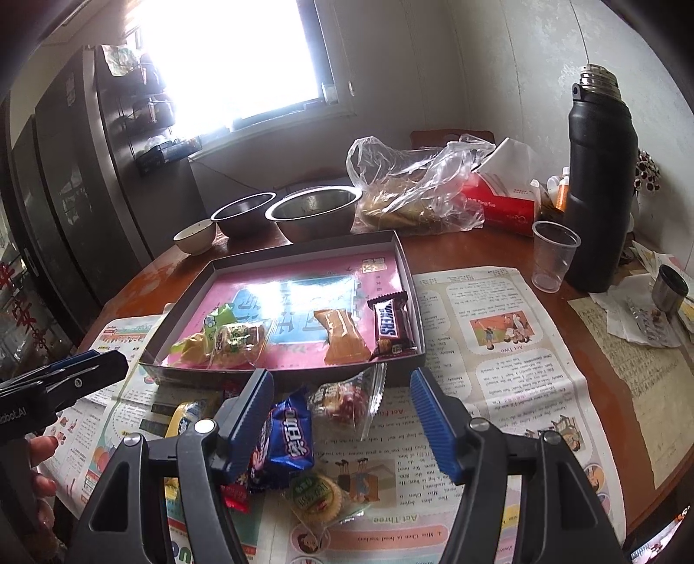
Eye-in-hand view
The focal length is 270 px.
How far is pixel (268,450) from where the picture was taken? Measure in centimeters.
14 cm.
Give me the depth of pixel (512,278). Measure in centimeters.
29 cm.
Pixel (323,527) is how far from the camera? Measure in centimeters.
12 cm.
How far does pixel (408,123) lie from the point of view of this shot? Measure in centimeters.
111 cm.
